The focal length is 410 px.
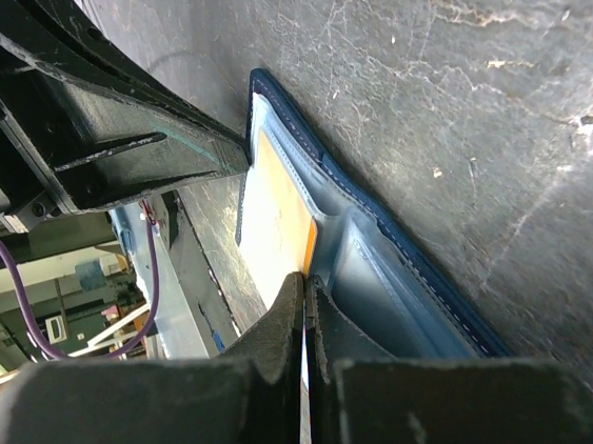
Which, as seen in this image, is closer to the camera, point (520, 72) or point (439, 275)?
point (520, 72)

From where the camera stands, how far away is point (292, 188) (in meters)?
0.147

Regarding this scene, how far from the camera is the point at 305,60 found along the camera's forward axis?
135 millimetres

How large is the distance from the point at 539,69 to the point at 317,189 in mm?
74

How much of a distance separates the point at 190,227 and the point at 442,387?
12.86 inches

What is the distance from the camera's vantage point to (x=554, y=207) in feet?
0.245

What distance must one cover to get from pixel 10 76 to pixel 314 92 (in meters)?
0.117

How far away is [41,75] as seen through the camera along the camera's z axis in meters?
0.165

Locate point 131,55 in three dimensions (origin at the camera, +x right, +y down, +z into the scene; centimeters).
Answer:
(-14.9, -15.1, 38.0)

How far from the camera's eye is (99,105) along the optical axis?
0.551 feet

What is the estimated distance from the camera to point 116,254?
18.022 ft

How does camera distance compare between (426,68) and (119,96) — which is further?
(119,96)

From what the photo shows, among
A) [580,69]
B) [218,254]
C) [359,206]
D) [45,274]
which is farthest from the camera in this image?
[45,274]

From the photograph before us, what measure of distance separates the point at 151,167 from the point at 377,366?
171 mm

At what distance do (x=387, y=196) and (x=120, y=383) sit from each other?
0.094 m

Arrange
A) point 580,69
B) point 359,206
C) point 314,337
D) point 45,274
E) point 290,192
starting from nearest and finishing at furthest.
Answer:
point 580,69 → point 314,337 → point 359,206 → point 290,192 → point 45,274

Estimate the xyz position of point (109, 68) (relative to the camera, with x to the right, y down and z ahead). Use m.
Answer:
(-0.076, -0.062, 0.171)

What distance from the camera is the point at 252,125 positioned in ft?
0.556

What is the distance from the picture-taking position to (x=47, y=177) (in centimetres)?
17.7

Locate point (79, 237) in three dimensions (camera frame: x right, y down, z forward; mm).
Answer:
(-2726, 194, 5244)

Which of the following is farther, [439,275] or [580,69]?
[439,275]

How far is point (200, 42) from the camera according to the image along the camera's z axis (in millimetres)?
217

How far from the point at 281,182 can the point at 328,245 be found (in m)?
0.033
